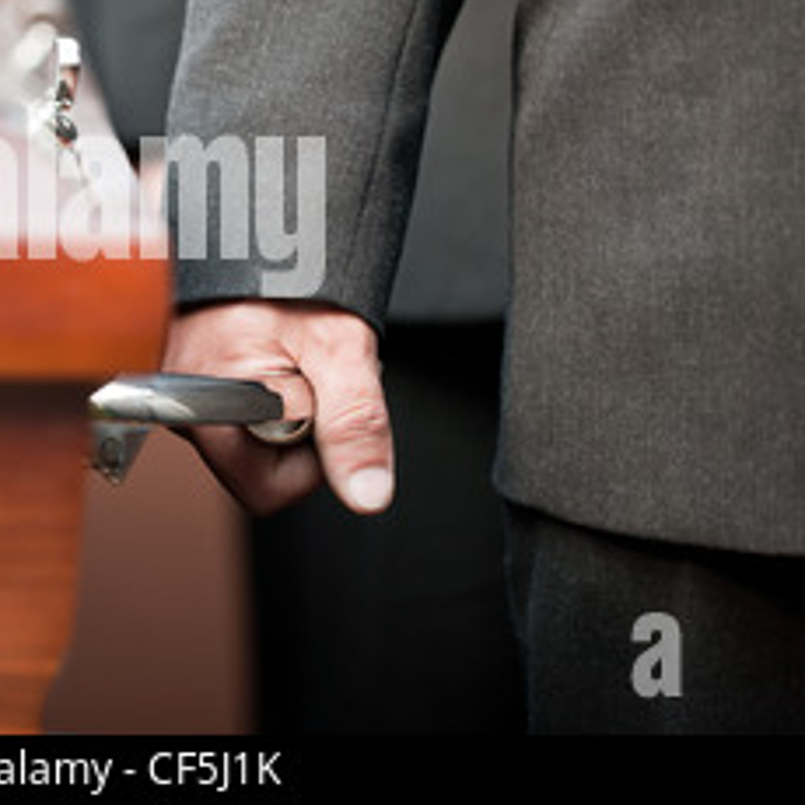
- the metal coffin handle at pixel (183,411) depth (cm): 146
